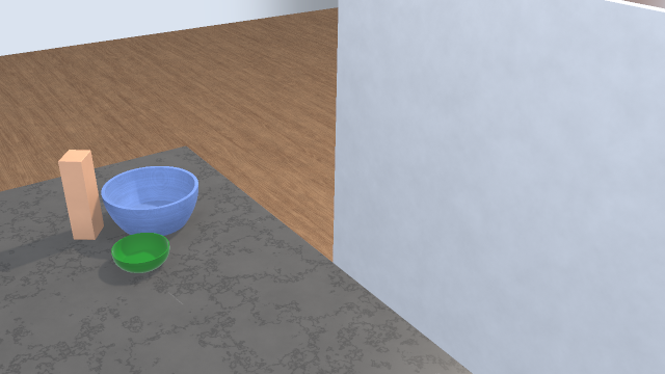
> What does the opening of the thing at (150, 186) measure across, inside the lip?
Approximately 5 in.
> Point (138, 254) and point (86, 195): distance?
Approximately 4 in.
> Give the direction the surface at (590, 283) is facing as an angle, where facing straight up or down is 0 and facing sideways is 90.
Approximately 90 degrees.
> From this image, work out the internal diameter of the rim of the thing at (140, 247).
Approximately 3 in.
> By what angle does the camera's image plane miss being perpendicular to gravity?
Approximately 62 degrees.
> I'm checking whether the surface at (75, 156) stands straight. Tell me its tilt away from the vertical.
Approximately 89 degrees.
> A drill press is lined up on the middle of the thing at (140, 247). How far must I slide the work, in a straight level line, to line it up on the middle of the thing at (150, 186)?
Approximately 4 in.
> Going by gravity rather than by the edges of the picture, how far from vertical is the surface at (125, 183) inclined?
Approximately 10 degrees.
